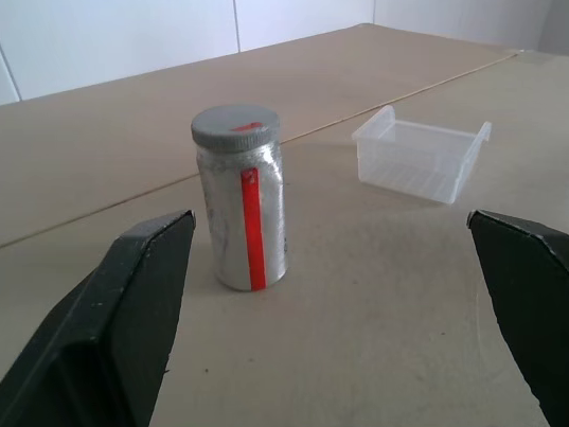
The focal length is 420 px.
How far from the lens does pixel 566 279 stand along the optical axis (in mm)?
69

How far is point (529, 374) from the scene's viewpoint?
0.079 meters

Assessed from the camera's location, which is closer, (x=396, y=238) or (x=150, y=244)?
(x=150, y=244)

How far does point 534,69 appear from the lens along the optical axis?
660 millimetres

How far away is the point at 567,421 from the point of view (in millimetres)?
69

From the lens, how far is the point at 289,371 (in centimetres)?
22.3

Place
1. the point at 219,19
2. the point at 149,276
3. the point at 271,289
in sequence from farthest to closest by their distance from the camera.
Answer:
1. the point at 219,19
2. the point at 271,289
3. the point at 149,276

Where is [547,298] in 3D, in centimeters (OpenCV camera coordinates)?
(4.7, 1.5, 7.4)

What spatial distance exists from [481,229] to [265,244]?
0.182m

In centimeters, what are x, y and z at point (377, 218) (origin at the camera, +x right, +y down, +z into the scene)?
(7.5, 0.4, 33.5)

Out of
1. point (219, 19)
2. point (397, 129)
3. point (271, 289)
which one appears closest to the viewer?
point (271, 289)

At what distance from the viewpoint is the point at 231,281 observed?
281 mm

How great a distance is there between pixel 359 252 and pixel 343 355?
91 mm

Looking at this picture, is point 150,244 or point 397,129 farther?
point 397,129

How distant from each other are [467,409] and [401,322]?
59mm

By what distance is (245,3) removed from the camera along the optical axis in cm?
82.1

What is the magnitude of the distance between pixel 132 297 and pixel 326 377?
0.564 feet

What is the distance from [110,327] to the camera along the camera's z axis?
0.062 metres

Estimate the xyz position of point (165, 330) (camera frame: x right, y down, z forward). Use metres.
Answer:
(-0.023, 0.023, 0.082)

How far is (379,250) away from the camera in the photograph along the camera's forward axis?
30.3 centimetres

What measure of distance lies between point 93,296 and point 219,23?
33.18 inches

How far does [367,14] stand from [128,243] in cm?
108.5

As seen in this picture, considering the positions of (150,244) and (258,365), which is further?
(258,365)
